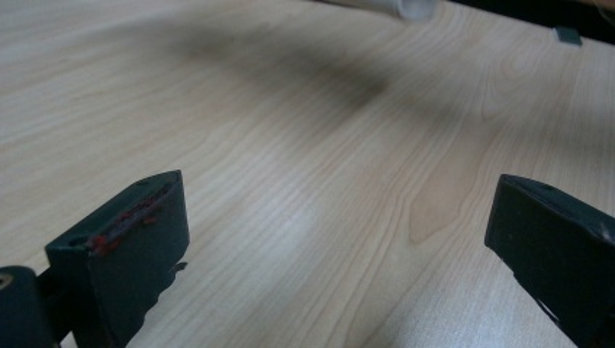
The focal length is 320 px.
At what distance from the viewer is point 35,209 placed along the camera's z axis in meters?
0.146

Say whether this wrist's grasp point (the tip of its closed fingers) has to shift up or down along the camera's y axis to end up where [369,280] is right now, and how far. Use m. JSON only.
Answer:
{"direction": "down", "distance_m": 0.039}

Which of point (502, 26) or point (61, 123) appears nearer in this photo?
point (61, 123)

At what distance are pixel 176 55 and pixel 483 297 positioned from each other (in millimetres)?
267

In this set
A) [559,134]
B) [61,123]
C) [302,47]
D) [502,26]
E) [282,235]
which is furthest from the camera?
[502,26]

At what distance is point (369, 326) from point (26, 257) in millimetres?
142

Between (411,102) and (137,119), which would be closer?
(137,119)

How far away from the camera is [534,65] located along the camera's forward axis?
0.287m

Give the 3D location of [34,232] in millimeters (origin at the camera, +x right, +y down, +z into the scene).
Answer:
(-120, 26, 137)

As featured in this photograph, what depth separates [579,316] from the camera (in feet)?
0.211

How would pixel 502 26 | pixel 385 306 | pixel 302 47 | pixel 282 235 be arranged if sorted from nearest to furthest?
pixel 385 306 < pixel 282 235 < pixel 302 47 < pixel 502 26

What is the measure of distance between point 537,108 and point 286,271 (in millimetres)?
232

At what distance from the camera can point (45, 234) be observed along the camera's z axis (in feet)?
0.449

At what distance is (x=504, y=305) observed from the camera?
128mm

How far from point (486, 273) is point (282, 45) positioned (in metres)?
0.237

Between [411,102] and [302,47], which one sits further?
[302,47]

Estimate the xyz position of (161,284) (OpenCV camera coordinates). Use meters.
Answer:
(-0.034, 0.027, 0.074)

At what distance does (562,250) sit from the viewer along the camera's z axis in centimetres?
6.7

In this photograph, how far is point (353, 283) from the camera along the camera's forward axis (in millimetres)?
131

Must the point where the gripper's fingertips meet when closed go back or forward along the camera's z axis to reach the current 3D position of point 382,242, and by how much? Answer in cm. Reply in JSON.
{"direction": "forward", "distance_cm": 3.3}

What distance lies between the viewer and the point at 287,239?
0.144 m

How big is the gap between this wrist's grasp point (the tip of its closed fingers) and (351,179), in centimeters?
6.3

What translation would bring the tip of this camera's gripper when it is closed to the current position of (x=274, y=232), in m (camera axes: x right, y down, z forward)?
(-0.025, 0.021, 0.033)

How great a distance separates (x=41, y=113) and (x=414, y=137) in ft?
0.775

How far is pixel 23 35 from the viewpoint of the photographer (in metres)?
0.266

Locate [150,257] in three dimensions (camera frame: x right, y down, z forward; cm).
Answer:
(-3.5, 1.9, 6.9)

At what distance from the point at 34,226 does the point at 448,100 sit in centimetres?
26.2
